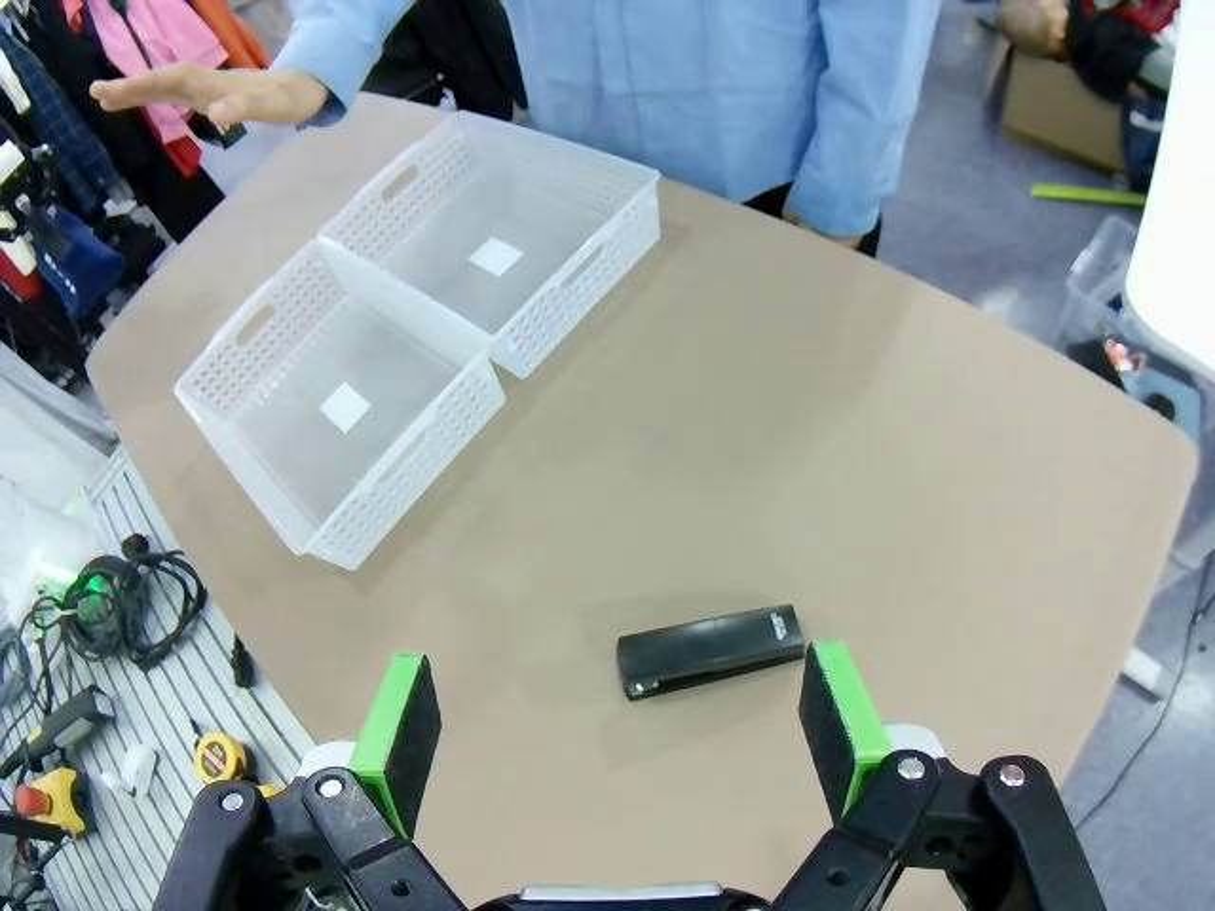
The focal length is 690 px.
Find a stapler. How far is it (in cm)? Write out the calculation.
Location: (714, 651)
Edge pixels: (617, 670), (800, 634)
Apparent size = √((800 − 617)² + (670 − 634)²) = 187 px
True size ≈ 11.3 cm
Depth = focal length × true size / apparent size = 690 × 11.3 / 187 = 41.7 cm
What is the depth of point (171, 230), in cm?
170.4
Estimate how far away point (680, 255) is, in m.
0.602
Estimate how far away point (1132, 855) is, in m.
0.905
